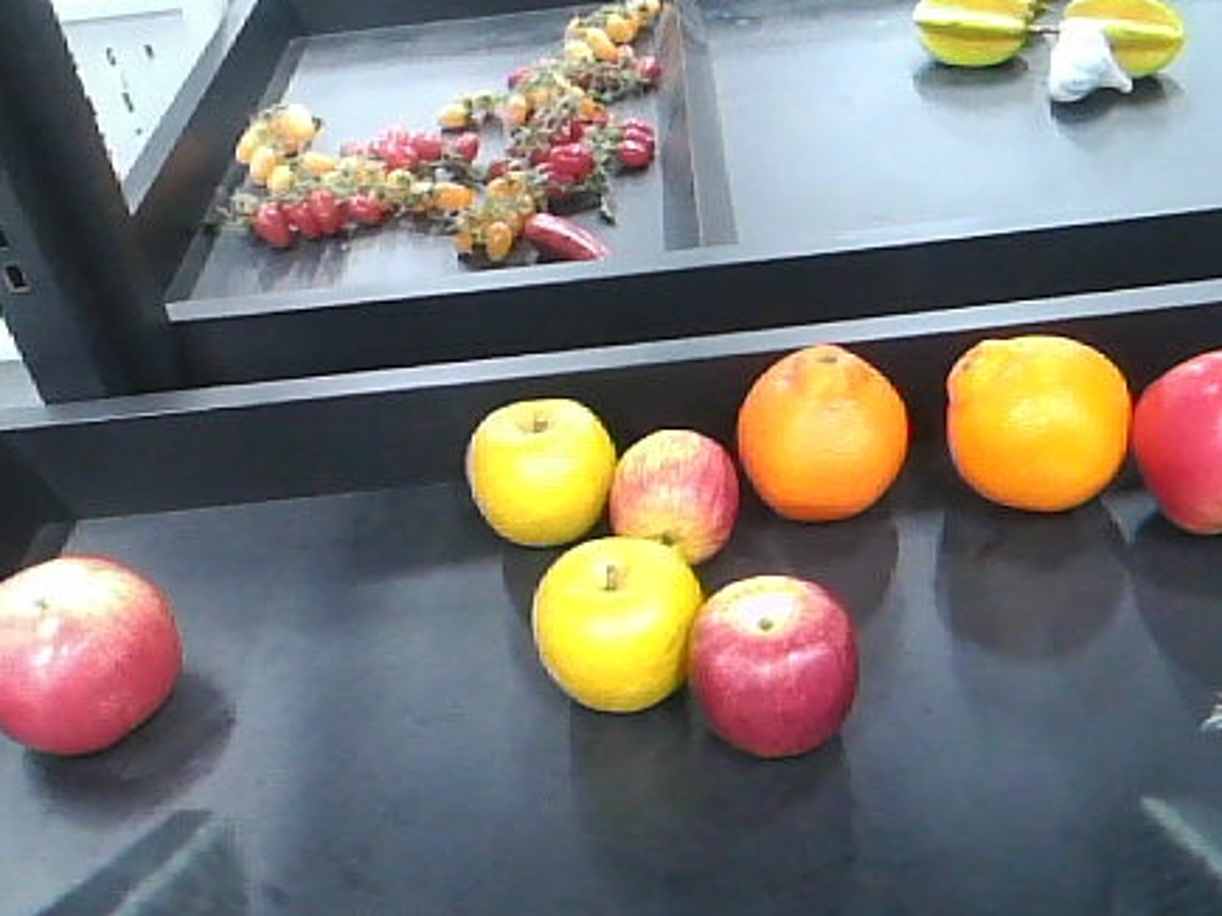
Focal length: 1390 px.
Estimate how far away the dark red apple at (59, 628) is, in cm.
65.2
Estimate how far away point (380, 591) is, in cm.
74.5
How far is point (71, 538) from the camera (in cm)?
80.8
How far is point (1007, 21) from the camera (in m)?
1.161
